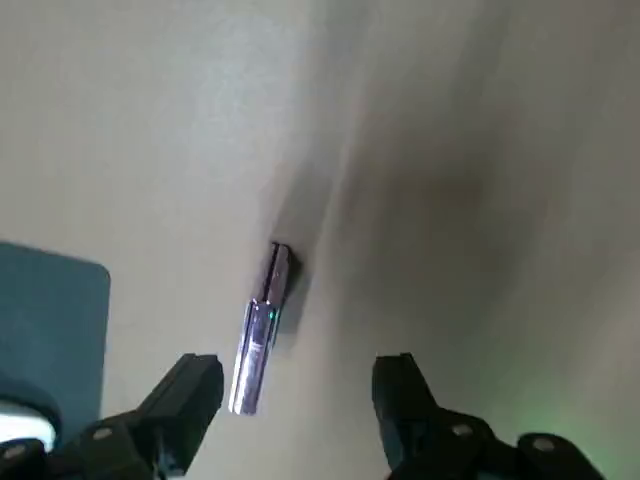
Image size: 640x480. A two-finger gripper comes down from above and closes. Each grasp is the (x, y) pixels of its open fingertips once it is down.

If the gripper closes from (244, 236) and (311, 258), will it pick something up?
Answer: No

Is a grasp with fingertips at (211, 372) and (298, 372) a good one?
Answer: Yes

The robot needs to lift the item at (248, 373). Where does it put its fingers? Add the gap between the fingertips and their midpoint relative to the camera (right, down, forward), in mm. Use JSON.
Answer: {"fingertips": [[228, 323], [292, 336]], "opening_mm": 38, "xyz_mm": [-37, 51, 231]}

